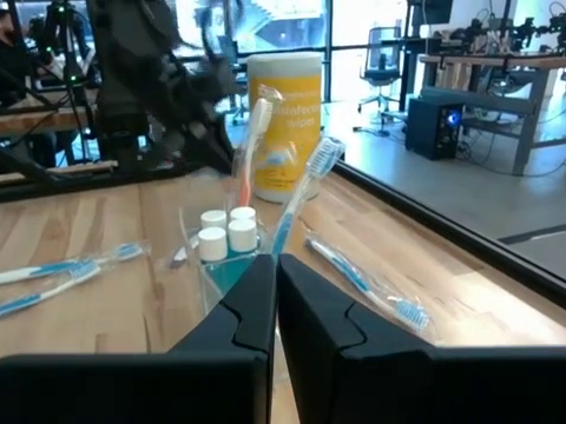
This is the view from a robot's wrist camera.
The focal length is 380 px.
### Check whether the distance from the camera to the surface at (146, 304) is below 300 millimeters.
no

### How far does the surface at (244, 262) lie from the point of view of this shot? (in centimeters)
It's about 30.8 centimeters away.

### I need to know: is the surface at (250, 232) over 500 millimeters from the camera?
no

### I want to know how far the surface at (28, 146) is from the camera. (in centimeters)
About 150.3 centimeters.

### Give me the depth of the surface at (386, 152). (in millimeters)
Depth: 3719 millimeters.

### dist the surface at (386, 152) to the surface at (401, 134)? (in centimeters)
Roughly 61.2 centimeters.

